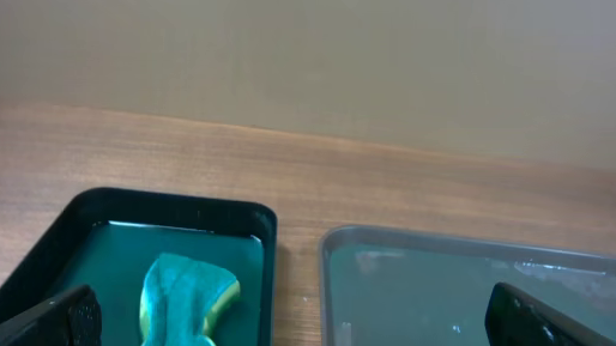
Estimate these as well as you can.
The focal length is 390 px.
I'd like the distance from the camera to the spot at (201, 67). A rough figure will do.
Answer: 56 cm
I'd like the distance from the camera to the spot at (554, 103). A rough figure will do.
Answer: 60 cm
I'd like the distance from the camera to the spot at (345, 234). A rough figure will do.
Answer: 40 cm
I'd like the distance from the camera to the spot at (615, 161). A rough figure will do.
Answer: 66 cm
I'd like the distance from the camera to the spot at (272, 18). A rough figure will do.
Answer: 52 cm
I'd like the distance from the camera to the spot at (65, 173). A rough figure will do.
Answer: 44 cm
